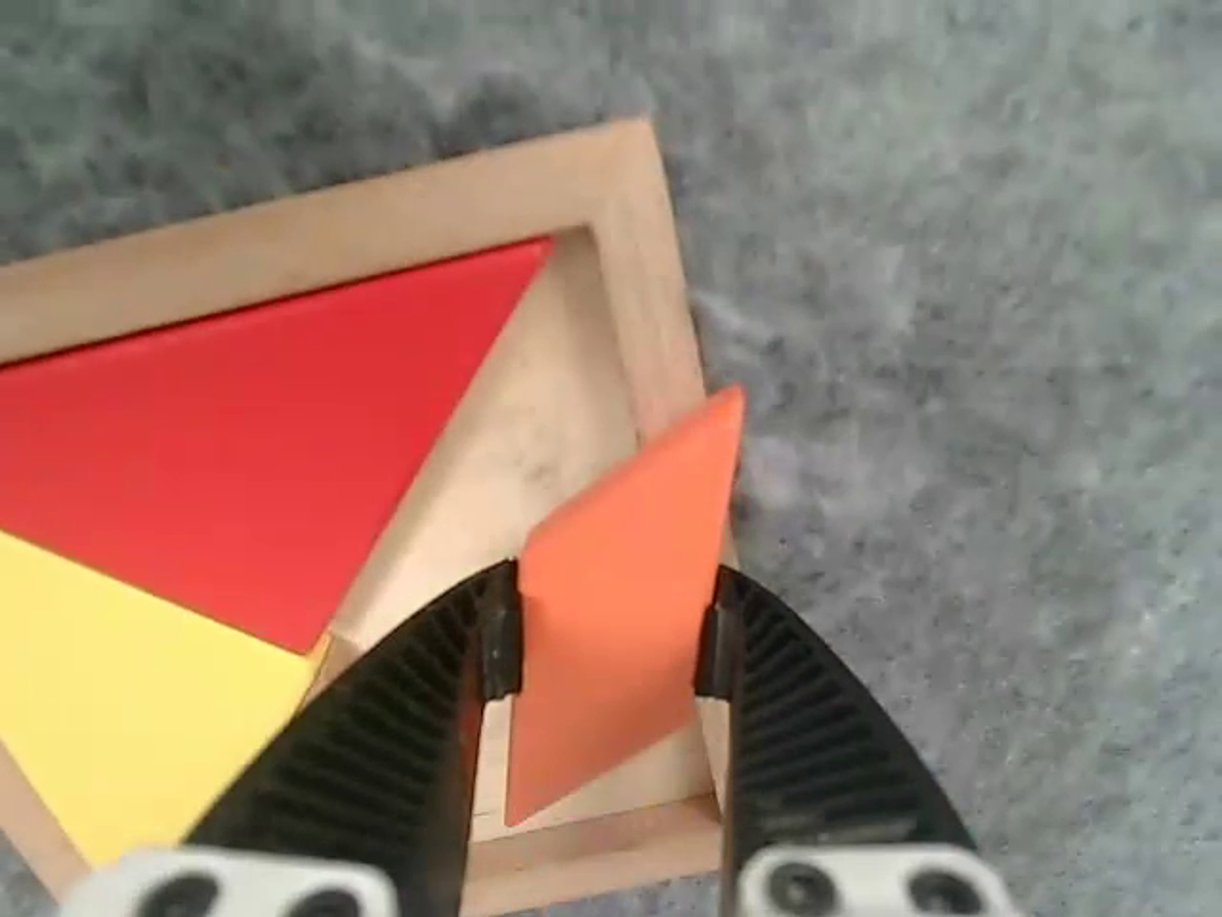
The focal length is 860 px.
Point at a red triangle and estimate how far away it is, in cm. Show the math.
Pixel: (222, 463)
Endpoints: (255, 308), (329, 618)
Apparent size = sqrt((329 - 255)^2 + (618 - 308)^2) = 319 px
Real size ≈ 4.5 cm
Depth = focal length * real size / apparent size = 860 * 4.5 / 319 = 12.1 cm
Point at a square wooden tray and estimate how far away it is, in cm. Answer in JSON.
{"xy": [592, 367], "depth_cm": 12.3}
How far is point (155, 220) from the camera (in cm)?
10.8
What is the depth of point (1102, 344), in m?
0.127
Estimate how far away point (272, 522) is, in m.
0.117
